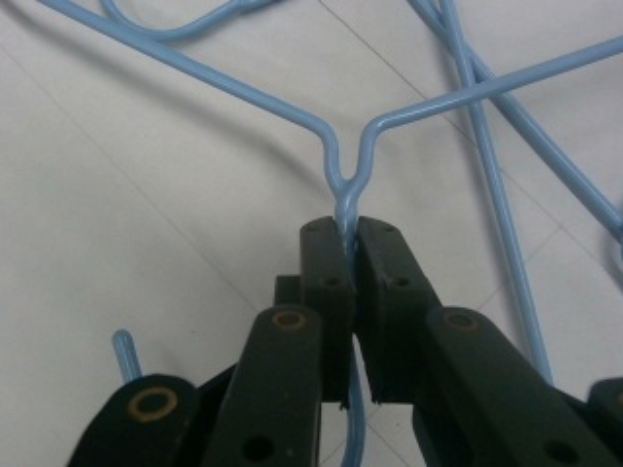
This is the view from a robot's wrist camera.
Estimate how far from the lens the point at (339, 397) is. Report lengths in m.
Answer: approx. 0.074m
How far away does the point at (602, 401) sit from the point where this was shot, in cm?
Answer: approx. 5.5cm
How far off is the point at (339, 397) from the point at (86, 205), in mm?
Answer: approx. 117mm
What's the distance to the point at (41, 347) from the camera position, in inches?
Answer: approx. 5.7in
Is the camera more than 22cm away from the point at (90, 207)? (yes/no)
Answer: no
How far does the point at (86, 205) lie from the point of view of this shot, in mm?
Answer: approx. 146mm
